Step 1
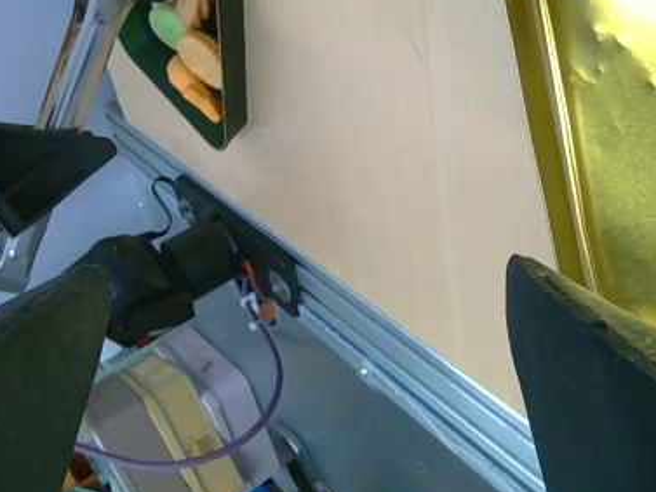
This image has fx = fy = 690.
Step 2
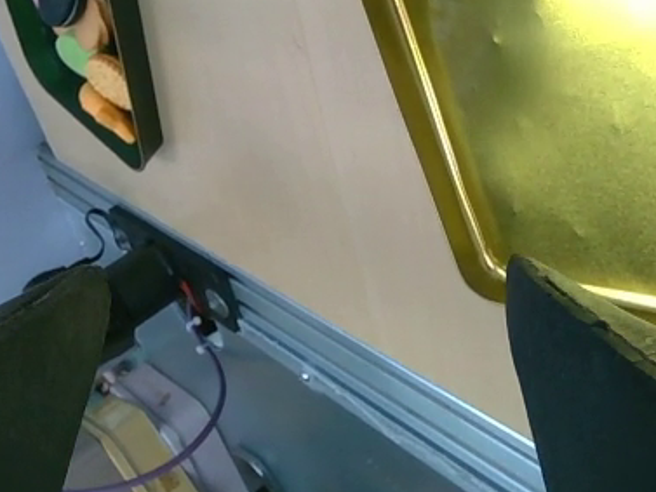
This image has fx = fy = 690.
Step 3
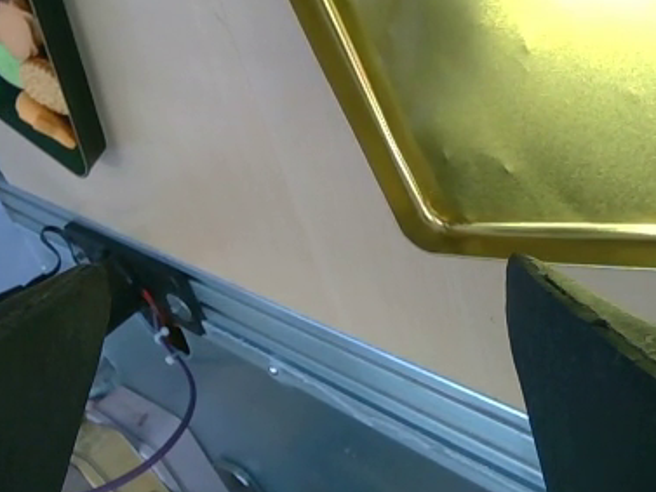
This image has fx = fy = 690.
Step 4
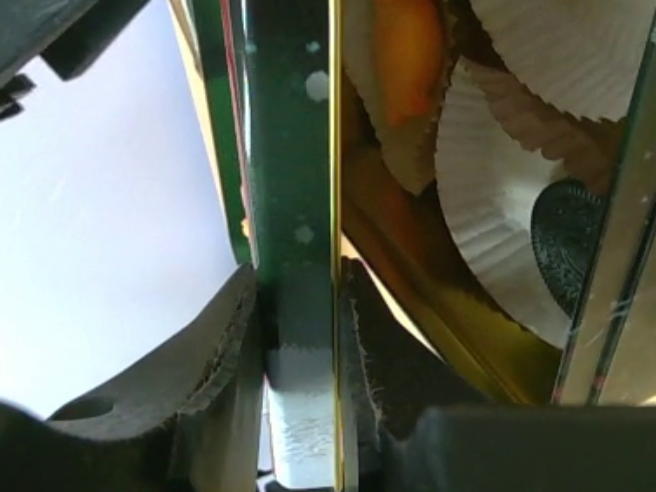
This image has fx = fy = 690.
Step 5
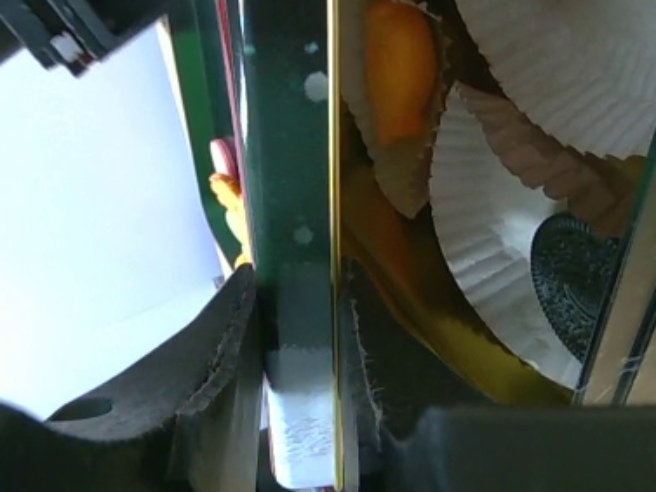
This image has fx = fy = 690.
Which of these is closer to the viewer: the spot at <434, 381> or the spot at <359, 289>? The spot at <434, 381> is the nearer one.
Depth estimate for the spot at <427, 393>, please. 80 millimetres.
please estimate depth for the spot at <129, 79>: The spot at <129, 79> sits about 745 millimetres away.
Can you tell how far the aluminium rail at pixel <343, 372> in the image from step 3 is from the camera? Looks like 467 millimetres.
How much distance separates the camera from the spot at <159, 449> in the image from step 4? Somewhere near 49 millimetres.
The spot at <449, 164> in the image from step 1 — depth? Depth: 339 millimetres.
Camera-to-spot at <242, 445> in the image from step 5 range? I'd estimate 91 millimetres.
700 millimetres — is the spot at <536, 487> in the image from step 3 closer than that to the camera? Yep.
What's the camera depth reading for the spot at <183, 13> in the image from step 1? Roughly 440 millimetres.
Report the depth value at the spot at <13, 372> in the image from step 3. That's 106 millimetres.
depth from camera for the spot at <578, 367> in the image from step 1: 107 millimetres or so.
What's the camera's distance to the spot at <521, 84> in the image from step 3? Roughly 230 millimetres.
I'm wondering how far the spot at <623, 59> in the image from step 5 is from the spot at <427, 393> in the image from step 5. Close to 128 millimetres.
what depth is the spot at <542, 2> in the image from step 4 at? 174 millimetres or so.
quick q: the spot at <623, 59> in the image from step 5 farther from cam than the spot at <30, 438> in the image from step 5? Yep.
